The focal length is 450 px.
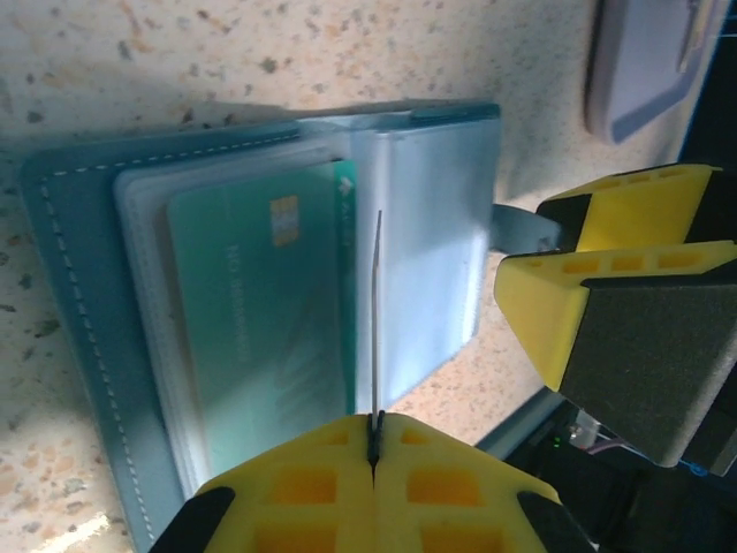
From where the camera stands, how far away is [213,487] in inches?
2.46

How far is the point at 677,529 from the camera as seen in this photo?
0.299 metres

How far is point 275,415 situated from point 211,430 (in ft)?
0.062

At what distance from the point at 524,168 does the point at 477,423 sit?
15.4 centimetres

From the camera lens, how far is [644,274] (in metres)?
0.112

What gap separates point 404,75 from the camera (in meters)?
0.134

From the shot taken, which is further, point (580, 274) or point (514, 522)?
point (580, 274)

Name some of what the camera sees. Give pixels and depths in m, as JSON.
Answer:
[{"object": "credit card", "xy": [274, 311], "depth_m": 0.107}]

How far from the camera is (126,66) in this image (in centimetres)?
8.0

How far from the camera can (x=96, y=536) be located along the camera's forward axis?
0.340 feet

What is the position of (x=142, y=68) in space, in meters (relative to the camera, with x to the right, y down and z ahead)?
(-0.042, -0.038, 0.082)

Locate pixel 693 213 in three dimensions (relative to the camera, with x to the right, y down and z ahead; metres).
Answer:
(0.122, -0.023, 0.166)

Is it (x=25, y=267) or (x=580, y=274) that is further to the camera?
(x=580, y=274)

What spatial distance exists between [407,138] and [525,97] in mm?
95

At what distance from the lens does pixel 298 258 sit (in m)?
0.108

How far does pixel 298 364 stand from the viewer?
11.9 cm

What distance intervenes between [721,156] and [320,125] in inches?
23.84

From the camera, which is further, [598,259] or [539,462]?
[539,462]
